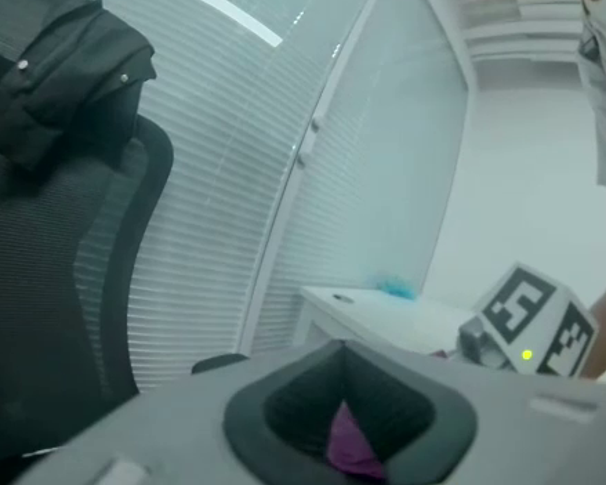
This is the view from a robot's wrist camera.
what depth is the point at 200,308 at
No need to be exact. Roughly 49 cm.
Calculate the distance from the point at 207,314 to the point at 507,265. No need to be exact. Roughly 149 cm.
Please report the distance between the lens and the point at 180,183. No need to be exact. Roughly 40 cm.
